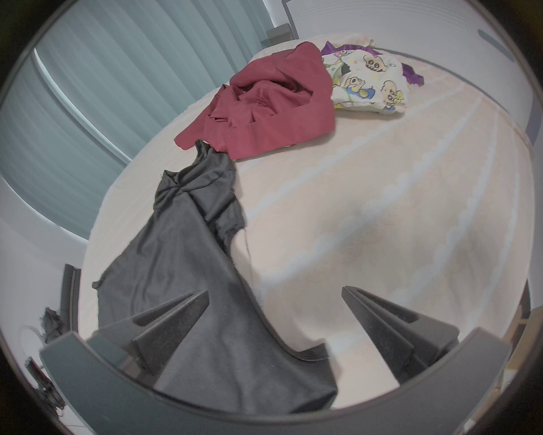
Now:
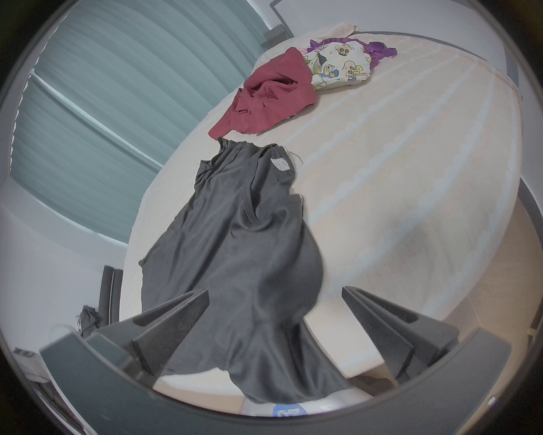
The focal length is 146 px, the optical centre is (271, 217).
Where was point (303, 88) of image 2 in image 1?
[320, 104]
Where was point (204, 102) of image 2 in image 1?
[189, 97]
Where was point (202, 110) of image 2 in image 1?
[184, 104]
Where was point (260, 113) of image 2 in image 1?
[245, 130]
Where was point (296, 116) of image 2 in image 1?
[300, 144]
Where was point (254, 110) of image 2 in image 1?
[237, 122]
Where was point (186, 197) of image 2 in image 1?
[137, 227]
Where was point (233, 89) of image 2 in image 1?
[221, 85]
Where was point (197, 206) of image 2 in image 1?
[145, 259]
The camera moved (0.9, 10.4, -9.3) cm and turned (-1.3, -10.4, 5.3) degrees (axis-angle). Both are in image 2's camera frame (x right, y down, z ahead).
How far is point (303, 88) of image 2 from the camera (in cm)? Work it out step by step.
Same point in image 1: (320, 104)
Lens distortion: too large to triangulate
Depth by eye ≈ 22.0 cm
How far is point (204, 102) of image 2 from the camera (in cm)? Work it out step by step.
Same point in image 1: (189, 97)
Lens distortion: too large to triangulate
Depth by eye ≈ 110.6 cm
